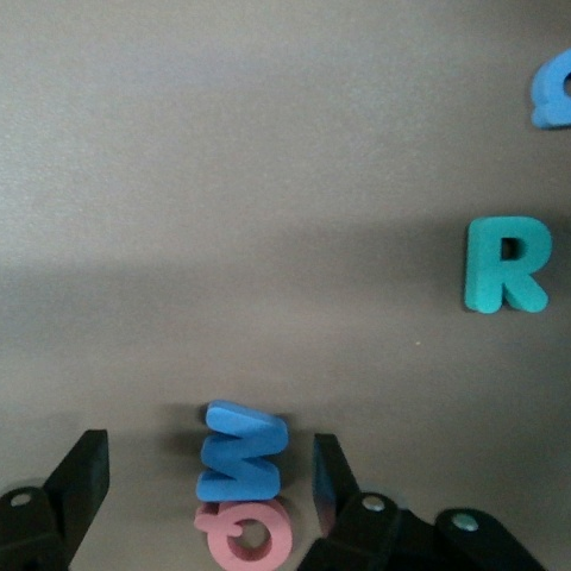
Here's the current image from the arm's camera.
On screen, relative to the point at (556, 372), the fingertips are lower.
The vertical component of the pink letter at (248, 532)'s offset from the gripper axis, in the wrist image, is 3.7 cm down.
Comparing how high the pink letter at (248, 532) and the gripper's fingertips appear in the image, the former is lower.
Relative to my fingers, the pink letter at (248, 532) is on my right.
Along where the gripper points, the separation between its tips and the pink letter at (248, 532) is 1.8 cm.
